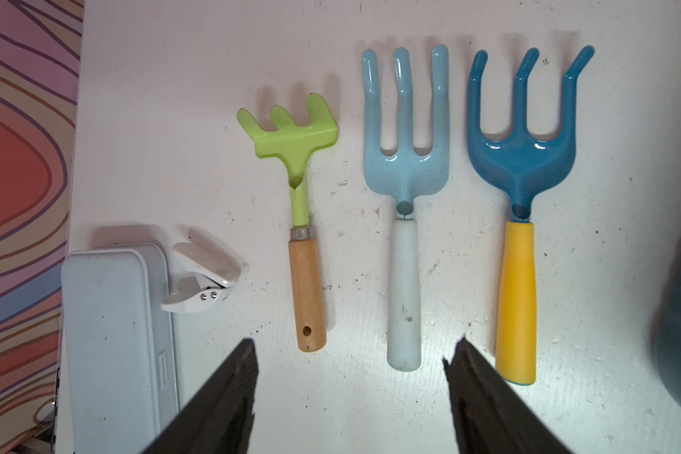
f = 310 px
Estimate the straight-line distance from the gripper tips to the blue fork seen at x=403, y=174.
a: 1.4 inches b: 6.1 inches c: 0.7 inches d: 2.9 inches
b: 6.1 inches
